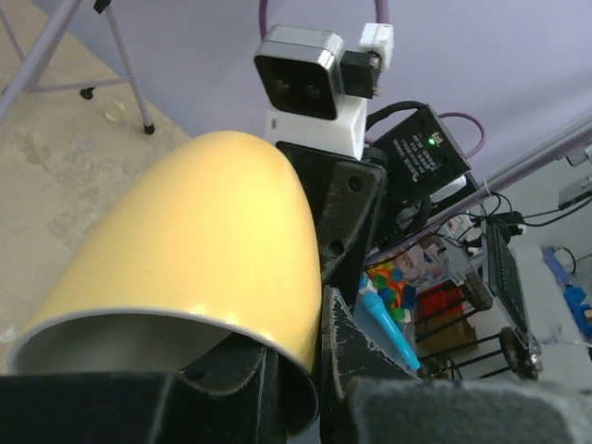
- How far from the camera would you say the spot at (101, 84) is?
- 73.5 cm, roughly.
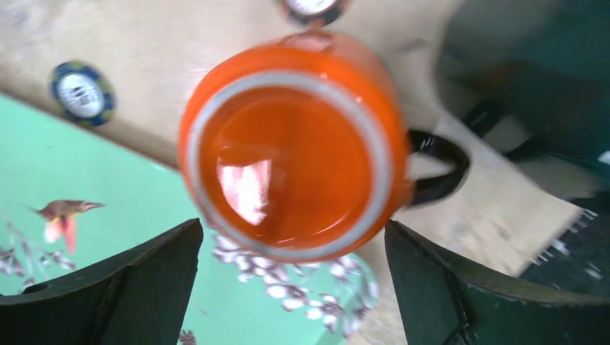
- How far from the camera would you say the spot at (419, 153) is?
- 18.3 cm, roughly.
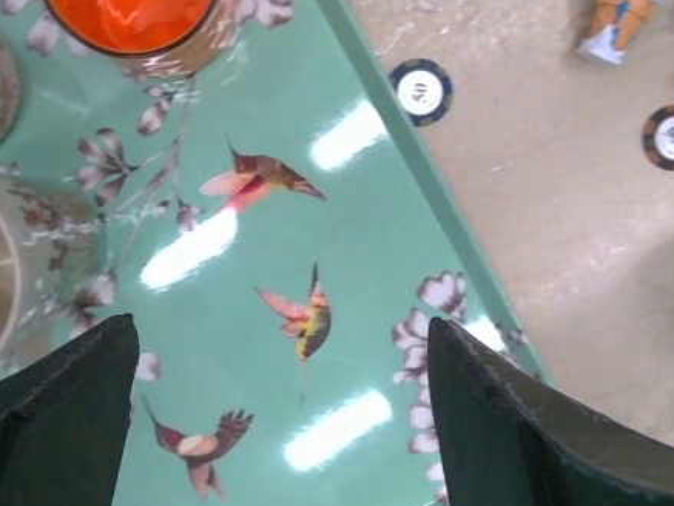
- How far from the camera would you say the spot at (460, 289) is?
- 40.5 cm, roughly.
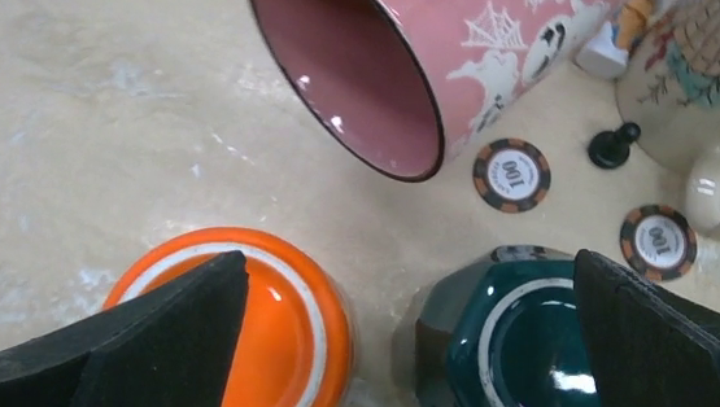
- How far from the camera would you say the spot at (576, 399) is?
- 14.1 cm, roughly.
